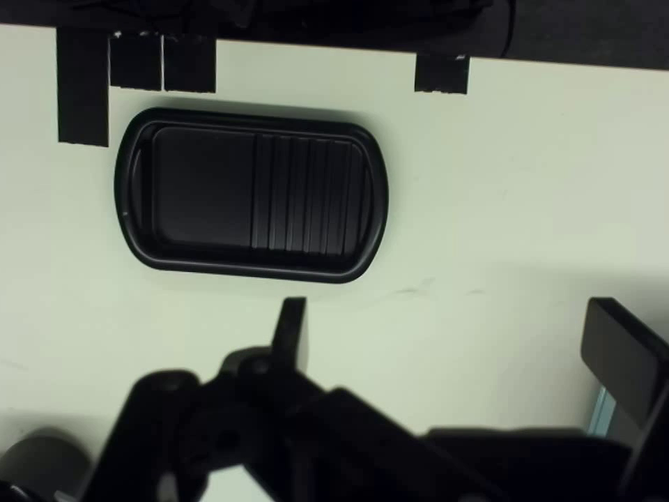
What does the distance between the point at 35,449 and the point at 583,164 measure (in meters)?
0.628

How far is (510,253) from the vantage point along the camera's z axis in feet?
1.685

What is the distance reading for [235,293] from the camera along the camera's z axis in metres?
0.534

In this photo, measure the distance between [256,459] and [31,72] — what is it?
0.515 meters

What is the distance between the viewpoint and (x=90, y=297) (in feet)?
1.775

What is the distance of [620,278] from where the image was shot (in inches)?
20.26

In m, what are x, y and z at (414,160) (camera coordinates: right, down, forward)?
(0.079, -0.088, 0.498)

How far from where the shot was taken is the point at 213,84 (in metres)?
0.491

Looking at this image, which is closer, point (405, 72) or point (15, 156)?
point (405, 72)

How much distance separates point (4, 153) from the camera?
0.512 metres

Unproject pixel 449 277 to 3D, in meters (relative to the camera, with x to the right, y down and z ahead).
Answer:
(0.118, 0.028, 0.521)

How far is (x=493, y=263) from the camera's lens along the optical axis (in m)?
0.516

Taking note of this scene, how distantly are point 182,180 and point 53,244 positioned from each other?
0.154 metres

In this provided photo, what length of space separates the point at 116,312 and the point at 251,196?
19.3 cm

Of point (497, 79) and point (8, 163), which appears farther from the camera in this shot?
point (8, 163)

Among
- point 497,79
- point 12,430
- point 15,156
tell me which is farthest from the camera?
point 12,430

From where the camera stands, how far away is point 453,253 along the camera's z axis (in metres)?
0.516

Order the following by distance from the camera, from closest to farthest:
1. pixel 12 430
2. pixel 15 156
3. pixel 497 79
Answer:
pixel 497 79 < pixel 15 156 < pixel 12 430

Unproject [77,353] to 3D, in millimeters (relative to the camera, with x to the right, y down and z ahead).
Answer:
(-276, 110, 555)

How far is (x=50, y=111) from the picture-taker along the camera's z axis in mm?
502

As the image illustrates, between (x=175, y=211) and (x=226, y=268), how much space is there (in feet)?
0.261

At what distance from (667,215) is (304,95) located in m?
0.375
